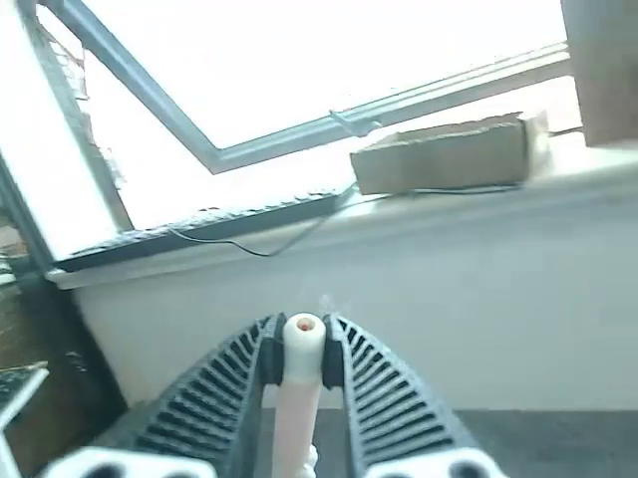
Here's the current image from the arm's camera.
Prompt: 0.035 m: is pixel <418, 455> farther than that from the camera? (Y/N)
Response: Y

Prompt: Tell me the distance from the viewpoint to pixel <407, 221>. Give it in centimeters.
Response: 45.3 cm

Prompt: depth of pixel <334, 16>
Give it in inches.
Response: 30.8 in

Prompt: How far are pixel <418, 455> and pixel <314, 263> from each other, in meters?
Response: 0.458 m

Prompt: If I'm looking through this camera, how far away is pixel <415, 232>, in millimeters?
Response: 476 mm

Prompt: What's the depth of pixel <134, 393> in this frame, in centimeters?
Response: 76.5 cm

